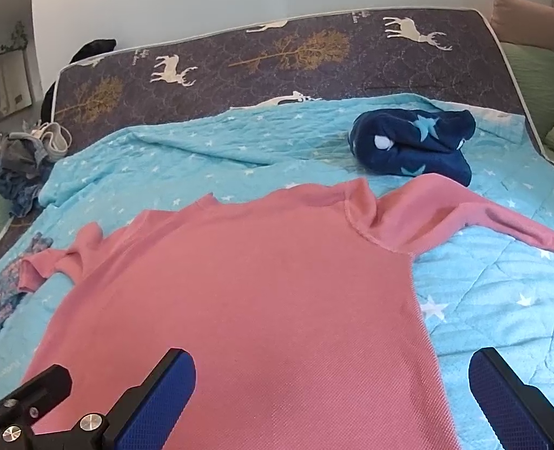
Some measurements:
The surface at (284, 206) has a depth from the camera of 18 in.
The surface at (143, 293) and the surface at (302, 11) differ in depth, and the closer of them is the surface at (143, 293).
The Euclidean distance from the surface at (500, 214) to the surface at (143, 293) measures 17 in.
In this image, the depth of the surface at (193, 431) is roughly 7 in.
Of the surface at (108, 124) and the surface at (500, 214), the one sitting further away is the surface at (108, 124).
